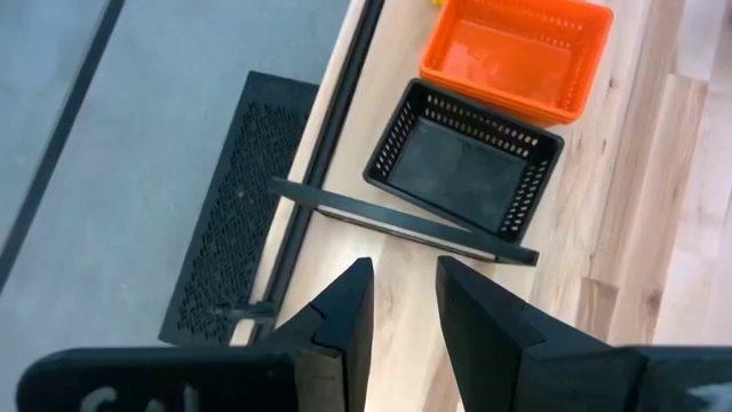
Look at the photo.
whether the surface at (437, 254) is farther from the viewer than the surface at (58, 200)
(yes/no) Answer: No.
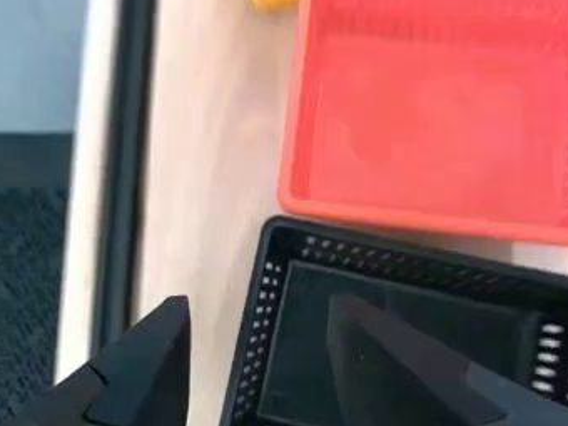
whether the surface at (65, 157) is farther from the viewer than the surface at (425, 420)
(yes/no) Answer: Yes.
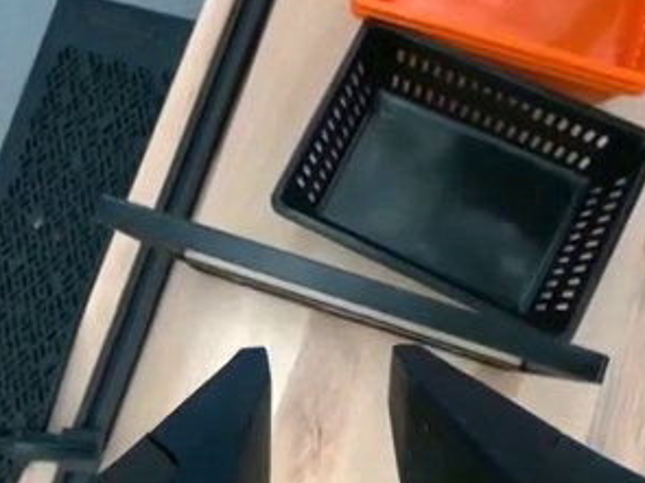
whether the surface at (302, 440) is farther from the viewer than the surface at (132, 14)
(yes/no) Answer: No.
